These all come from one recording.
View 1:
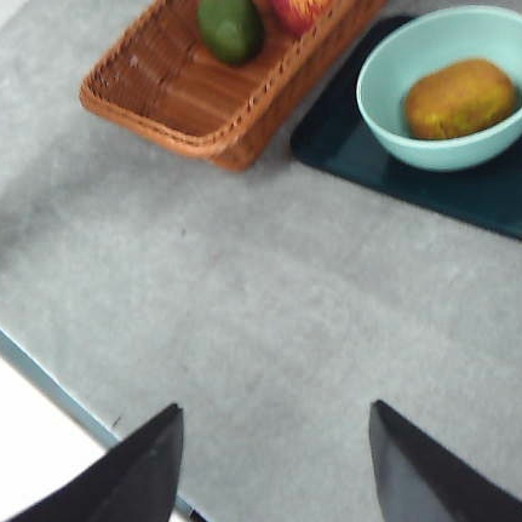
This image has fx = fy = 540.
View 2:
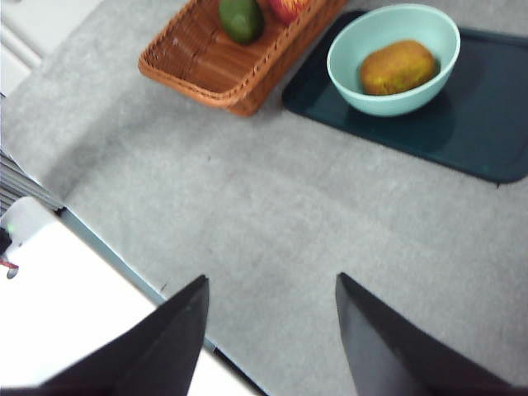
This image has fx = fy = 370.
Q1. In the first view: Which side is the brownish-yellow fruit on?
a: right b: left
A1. a: right

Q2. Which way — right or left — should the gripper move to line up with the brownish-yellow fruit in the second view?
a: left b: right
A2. b: right

